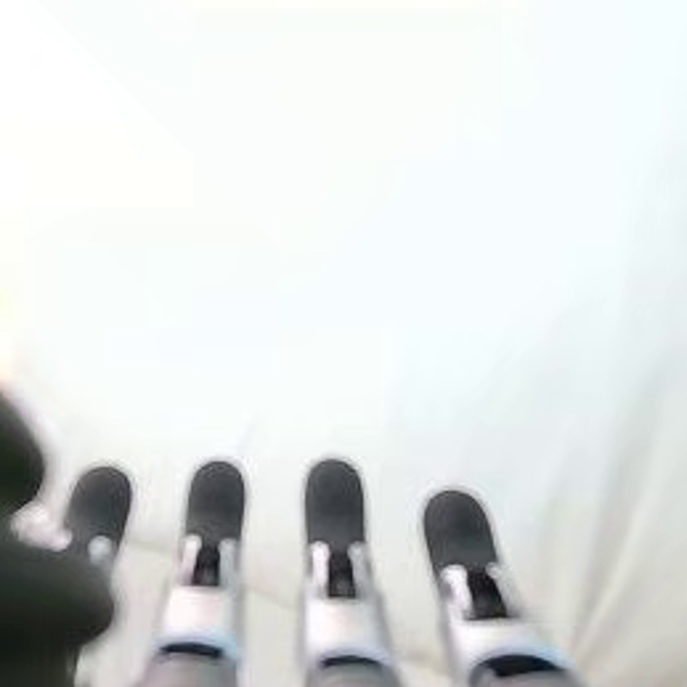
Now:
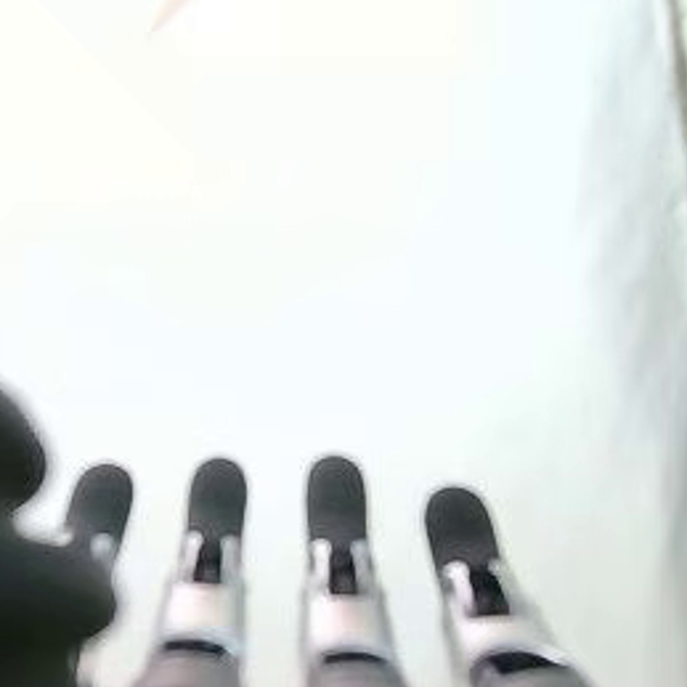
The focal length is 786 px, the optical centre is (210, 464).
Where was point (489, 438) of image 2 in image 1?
[632, 212]
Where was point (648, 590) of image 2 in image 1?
out of view
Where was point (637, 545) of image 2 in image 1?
out of view
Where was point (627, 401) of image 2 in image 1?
out of view
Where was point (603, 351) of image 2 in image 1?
out of view
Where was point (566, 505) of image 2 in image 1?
out of view
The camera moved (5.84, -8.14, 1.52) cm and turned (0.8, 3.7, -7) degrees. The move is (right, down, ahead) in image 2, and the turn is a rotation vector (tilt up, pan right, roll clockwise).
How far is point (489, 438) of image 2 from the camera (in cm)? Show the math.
Match in image 1: (632, 212)
Lens distortion: small
With the camera's turn undone = (632, 212) rotated by (-0.8, -3.7, 7) degrees = (593, 280)
Parallax in y = 280 − 438 = -158 px
Pixels from centre = 280 − 464 = -184 px
Depth = (focal length × move down − pixels from centre × move ahead) / parallax = (786 × (-8.14) − (-184) × 1.52) / (-158) = (-6398.04 − (-279.68)) / (-158) = -6118.36 / (-158) = 38.7 cm
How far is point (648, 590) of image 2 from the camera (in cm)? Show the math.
Match in image 1: out of view, so can't triangulate
Depth ≈ 33.0 cm
